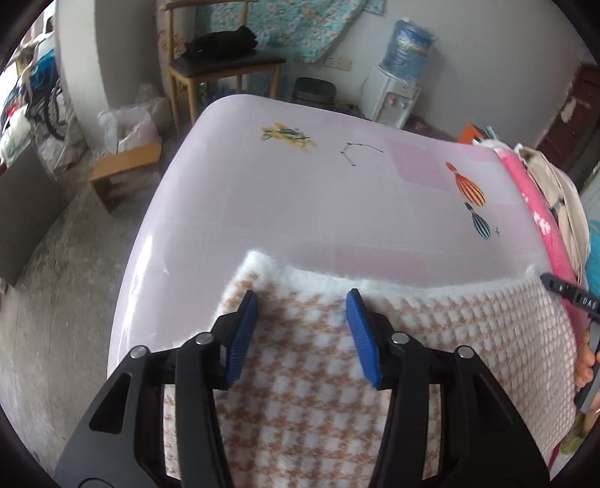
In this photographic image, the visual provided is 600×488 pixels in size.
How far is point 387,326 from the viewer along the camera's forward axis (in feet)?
0.282

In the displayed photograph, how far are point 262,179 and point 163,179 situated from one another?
113mm

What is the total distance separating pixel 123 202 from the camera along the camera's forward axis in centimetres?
70.4

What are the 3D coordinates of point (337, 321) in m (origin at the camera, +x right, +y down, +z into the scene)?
(0.019, 0.044, 0.119)

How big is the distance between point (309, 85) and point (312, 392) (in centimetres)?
135.7

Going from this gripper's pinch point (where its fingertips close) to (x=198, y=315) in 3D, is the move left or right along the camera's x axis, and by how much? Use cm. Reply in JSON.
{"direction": "left", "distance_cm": 7.2}

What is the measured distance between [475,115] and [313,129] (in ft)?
6.680

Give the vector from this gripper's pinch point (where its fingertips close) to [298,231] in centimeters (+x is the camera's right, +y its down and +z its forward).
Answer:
(-0.3, -4.2, 6.7)

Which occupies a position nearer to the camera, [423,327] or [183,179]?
[423,327]

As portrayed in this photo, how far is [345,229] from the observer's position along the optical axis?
0.208m

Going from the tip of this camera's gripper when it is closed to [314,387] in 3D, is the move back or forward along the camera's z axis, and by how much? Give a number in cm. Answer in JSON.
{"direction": "back", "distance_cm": 2.9}

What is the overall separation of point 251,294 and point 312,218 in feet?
0.376

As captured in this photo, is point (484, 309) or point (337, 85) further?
point (337, 85)

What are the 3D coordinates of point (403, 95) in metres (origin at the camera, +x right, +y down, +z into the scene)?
(0.623, -0.883, 1.116)

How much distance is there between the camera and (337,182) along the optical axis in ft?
0.786

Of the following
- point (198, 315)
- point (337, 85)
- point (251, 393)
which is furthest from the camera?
point (337, 85)

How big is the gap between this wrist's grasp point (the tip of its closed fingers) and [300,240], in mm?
71

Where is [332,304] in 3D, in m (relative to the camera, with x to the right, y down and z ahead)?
(0.016, 0.035, 0.122)

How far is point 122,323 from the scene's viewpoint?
130 mm

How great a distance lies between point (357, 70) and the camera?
119.1 centimetres

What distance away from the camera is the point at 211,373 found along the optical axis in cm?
6.3

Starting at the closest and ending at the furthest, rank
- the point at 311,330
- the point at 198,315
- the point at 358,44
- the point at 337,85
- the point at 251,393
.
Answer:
the point at 251,393 < the point at 311,330 < the point at 198,315 < the point at 358,44 < the point at 337,85

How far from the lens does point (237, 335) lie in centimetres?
7.9

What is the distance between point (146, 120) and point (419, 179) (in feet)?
3.596

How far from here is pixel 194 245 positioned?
0.173 meters

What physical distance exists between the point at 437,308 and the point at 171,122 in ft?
4.490

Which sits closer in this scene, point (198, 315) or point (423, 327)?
point (423, 327)
